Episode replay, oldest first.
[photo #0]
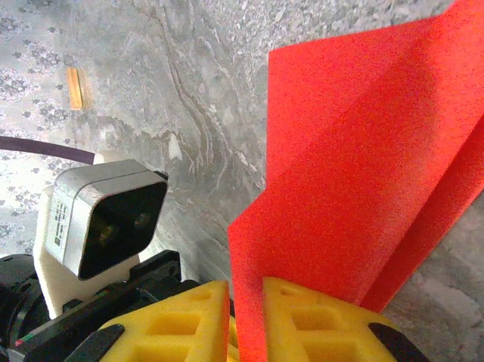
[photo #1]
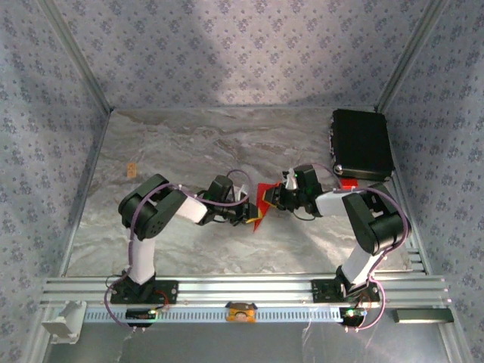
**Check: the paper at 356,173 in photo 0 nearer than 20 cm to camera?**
Yep.

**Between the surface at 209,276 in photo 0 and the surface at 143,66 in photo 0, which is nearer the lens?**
The surface at 209,276 in photo 0.

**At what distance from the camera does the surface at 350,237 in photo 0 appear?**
Approximately 8.4 cm.

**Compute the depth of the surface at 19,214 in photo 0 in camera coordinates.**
Approximately 60.7 cm.

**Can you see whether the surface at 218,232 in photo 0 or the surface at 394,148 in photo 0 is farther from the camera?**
The surface at 218,232 in photo 0.

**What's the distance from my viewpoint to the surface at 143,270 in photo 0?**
Approximately 17.3 cm.

